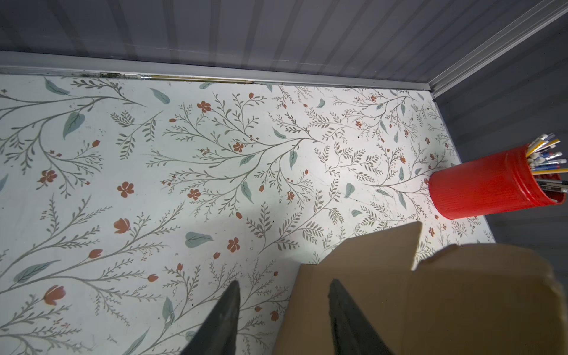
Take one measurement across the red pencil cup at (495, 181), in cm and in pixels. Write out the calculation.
True size: about 9.8 cm
Endpoints: (492, 155), (500, 212)
Size in the image = sqrt((500 - 492)^2 + (212 - 155)^2) = 58 px
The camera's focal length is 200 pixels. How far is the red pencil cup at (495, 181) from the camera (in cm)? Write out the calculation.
Depth = focal length * true size / size in the image = 200 * 9.8 / 58 = 33.8 cm
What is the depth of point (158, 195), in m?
0.246
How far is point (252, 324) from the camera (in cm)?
24.7
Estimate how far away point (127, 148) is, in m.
0.248
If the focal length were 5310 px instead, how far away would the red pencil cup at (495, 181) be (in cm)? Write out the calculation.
Depth = focal length * true size / size in the image = 5310 * 9.8 / 58 = 897.2 cm
